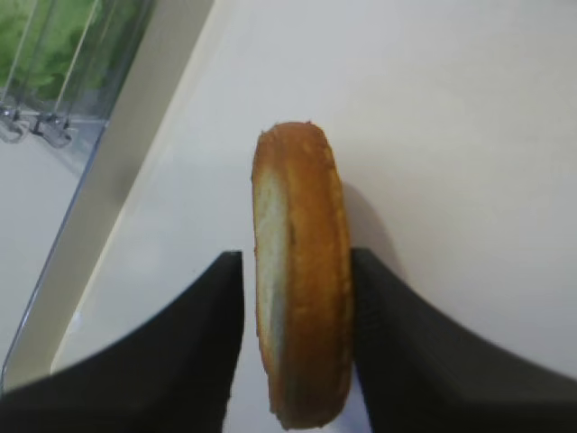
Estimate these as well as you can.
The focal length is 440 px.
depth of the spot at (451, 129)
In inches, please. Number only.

6.6

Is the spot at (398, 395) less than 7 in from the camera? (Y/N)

Y

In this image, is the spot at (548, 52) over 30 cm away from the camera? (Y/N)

N

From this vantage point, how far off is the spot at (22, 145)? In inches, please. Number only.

11.7

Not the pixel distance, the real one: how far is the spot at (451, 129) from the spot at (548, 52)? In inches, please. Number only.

1.5

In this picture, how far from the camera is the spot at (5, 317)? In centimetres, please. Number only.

30.3

